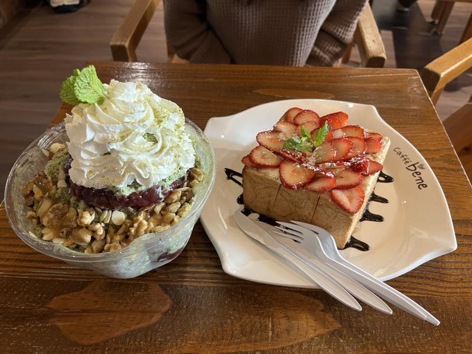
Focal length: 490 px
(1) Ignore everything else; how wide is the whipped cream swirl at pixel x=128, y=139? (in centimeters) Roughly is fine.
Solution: Approximately 10 cm.
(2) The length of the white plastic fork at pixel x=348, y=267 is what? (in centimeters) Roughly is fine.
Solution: About 18 cm, I think.
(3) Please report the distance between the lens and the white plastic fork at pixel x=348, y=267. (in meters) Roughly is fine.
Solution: I'd estimate 0.46 m.
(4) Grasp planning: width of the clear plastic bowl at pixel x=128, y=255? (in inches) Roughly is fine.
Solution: About 7 in.
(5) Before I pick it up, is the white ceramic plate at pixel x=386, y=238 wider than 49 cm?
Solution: No
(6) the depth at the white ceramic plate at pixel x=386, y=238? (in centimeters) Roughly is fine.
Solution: I'd say 50 cm.
